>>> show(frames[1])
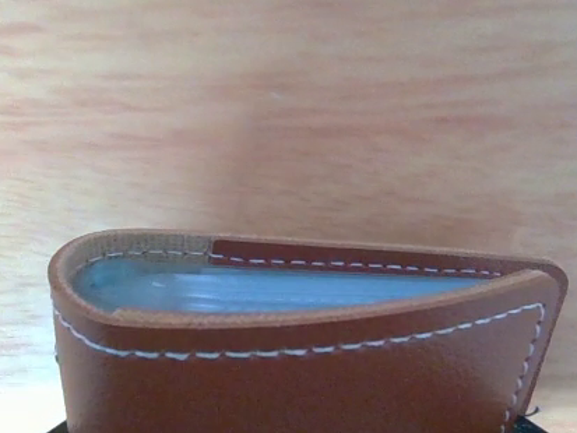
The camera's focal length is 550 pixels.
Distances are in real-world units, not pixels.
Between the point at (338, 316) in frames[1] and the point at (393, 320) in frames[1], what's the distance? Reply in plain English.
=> Somewhere around 0.7 cm.
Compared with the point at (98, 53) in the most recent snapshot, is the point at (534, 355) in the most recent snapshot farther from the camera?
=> No.
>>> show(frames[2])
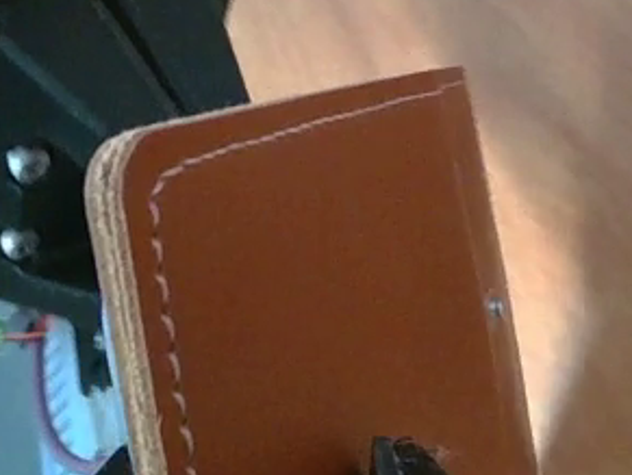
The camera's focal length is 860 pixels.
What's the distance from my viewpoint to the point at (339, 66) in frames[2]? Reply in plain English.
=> The camera is 31.7 cm from the point at (339, 66) in frames[2].
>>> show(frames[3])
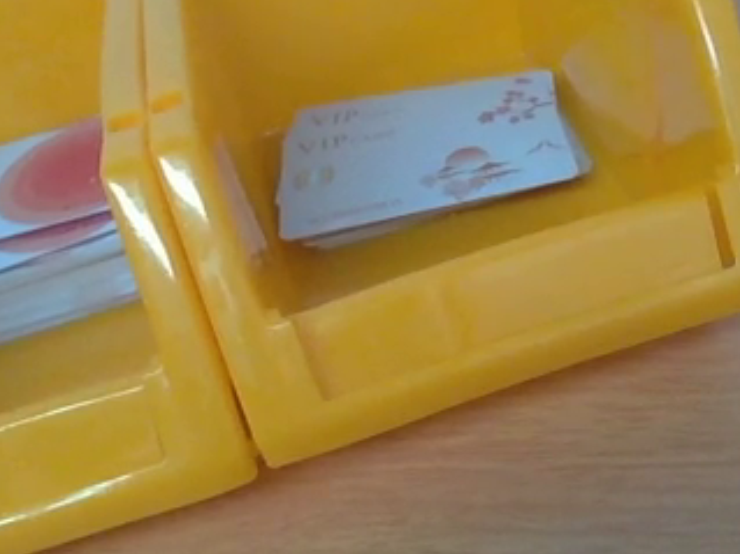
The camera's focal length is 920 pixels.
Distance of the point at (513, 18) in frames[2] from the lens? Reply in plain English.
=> 25.7 cm from the camera.
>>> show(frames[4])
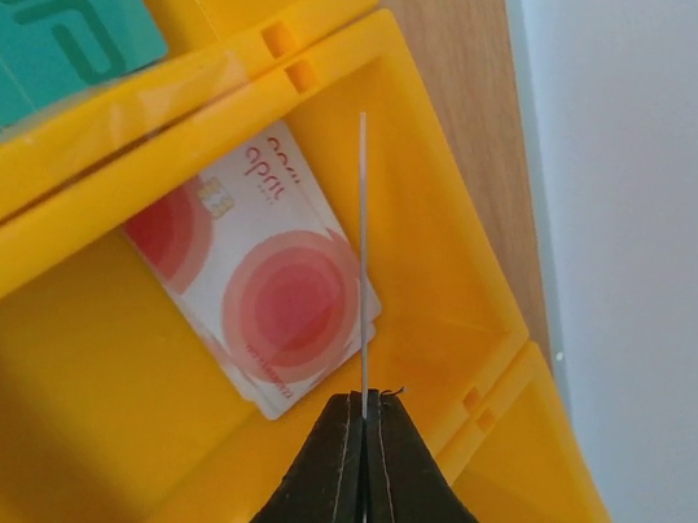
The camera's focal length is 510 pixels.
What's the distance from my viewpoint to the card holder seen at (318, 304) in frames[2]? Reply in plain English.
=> The depth is 10.0 cm.
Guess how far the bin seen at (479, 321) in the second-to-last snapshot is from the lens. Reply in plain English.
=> I'd say 18.4 cm.
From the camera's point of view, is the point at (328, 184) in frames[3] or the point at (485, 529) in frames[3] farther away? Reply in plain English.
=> That's the point at (328, 184) in frames[3].
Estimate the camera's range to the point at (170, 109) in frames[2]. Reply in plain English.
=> 14.0 cm or so.
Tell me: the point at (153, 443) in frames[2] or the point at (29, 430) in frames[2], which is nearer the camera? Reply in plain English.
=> The point at (153, 443) in frames[2].
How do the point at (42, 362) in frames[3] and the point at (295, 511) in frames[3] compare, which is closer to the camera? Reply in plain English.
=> The point at (295, 511) in frames[3] is closer to the camera.
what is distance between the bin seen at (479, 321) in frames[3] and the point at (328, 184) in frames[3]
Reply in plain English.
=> Estimated: 10.8 cm.
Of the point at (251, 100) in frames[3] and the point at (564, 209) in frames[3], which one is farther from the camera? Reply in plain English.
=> The point at (251, 100) in frames[3] is further away.
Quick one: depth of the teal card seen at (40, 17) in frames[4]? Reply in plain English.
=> 13.6 cm, roughly.
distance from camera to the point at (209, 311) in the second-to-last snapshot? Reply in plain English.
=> I'd estimate 18.1 cm.
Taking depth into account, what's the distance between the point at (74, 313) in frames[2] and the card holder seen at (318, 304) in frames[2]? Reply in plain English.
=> Best guess: 7.5 cm.
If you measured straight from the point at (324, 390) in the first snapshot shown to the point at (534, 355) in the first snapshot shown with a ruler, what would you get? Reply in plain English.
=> That's roughly 3.7 cm.
